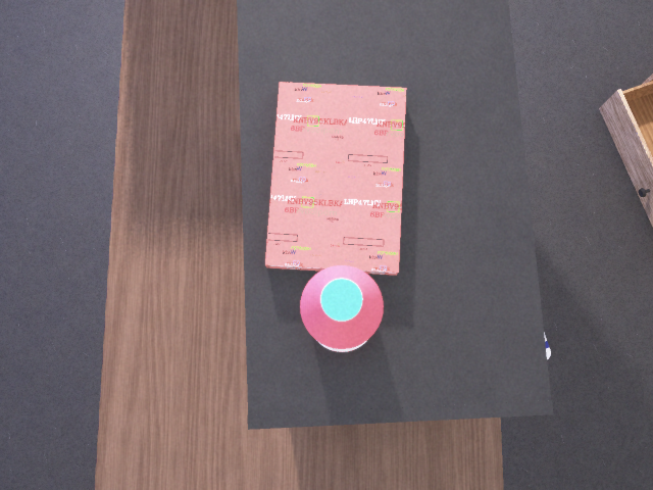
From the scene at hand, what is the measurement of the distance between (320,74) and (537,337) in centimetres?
35.7

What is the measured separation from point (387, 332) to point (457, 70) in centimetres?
29.1

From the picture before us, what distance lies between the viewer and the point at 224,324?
1.11 meters

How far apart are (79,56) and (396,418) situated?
6.401ft

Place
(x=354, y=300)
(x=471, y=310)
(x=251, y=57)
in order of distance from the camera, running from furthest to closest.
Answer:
(x=251, y=57), (x=471, y=310), (x=354, y=300)

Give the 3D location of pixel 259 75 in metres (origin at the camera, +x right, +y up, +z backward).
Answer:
(-0.073, 0.185, -0.722)

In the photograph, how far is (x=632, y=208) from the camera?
6.774 feet

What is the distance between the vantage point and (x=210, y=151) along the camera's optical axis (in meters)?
1.17

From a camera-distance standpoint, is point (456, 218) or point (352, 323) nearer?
point (352, 323)

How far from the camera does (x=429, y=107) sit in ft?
2.33

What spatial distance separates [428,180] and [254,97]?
8.13 inches

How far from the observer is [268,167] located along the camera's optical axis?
27.69 inches

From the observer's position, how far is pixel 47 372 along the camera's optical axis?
2.02 m

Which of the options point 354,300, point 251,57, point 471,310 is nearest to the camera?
point 354,300

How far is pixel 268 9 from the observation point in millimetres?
736

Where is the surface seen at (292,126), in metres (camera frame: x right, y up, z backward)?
(-0.035, 0.123, -0.689)

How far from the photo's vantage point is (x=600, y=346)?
78.43 inches

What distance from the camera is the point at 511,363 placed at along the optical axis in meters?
0.66

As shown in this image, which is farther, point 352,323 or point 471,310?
point 471,310

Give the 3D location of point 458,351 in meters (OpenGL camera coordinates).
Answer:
(0.132, -0.107, -0.665)

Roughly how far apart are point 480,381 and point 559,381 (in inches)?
57.08

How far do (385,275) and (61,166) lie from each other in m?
1.74

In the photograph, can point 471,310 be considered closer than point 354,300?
No
